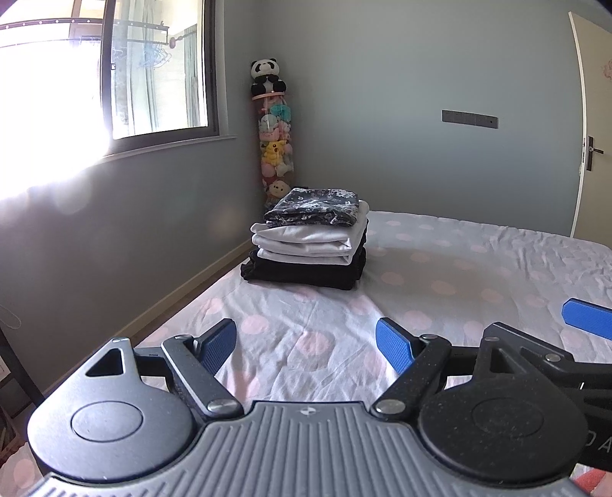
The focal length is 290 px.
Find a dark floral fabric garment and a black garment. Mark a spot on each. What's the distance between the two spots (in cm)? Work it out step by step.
Dark floral fabric garment: at (302, 206), depth ≈ 75.7 cm
Black garment: at (317, 275), depth ≈ 75.1 cm
Gap in the image plane ≈ 18.6 cm
Depth gap = 75.7 − 75.1 = 0.6 cm
Distance = √(gap in the image plane² + depth gap²) = √(18.6² + 0.6²) = 18.6 cm
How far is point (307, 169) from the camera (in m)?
2.195
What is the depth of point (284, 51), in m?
1.811
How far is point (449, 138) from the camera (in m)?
1.684
